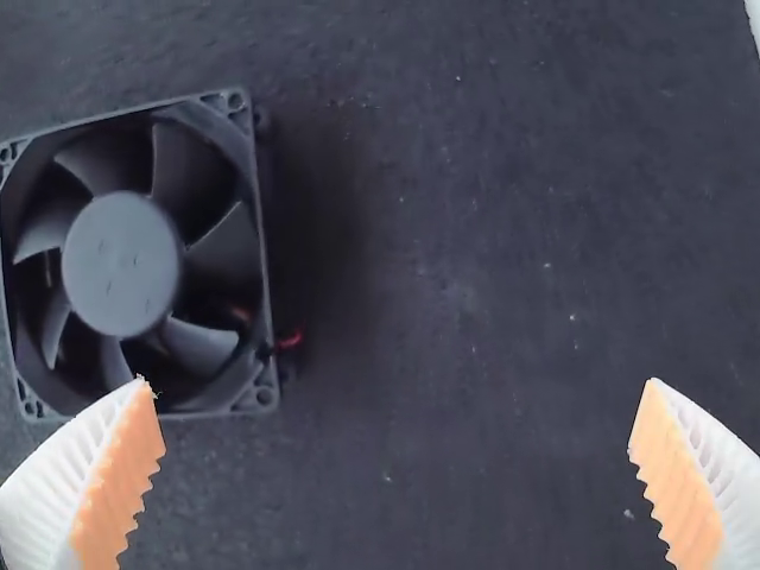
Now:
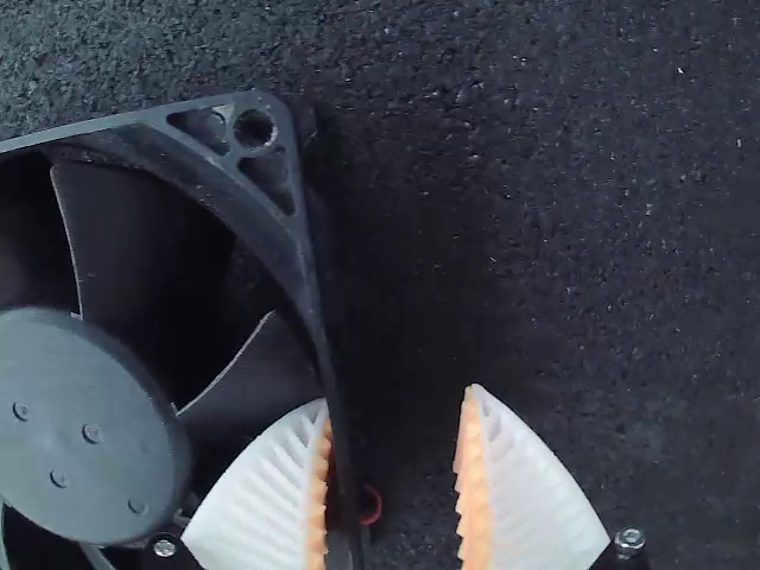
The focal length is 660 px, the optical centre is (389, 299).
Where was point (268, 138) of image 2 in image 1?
[241, 104]
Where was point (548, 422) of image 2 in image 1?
[398, 279]
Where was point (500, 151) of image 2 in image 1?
[360, 129]
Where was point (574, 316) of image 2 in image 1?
[405, 214]
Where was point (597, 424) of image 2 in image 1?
[429, 281]
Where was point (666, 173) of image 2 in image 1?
[453, 134]
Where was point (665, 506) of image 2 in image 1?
[490, 345]
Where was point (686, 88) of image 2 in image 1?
[463, 89]
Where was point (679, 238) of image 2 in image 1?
[465, 168]
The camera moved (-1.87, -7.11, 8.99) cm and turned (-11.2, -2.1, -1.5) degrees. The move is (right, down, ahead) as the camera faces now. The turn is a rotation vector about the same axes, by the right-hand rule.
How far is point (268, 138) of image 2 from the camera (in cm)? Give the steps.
Same point in image 1: (241, 104)
Lens distortion: too large to triangulate
Estimated depth ~ 7.5 cm
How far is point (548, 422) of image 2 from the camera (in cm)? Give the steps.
Same point in image 1: (398, 279)
Lens distortion: small
Corrected for the turn = (398, 279) rotated by (11.2, 2.1, 1.5) degrees = (425, 148)
Parallax in y = 148 - 422 = -274 px
Pixels from centre = 148 - 299 = -151 px
Depth = (focal length * move down - pixels from centre * move ahead) / parallax = (660 * (-7.11) - (-151) * 8.99) / (-274) = (-4692.6 - (-1357.49)) / (-274) = -3335.11 / (-274) = 12.2 cm
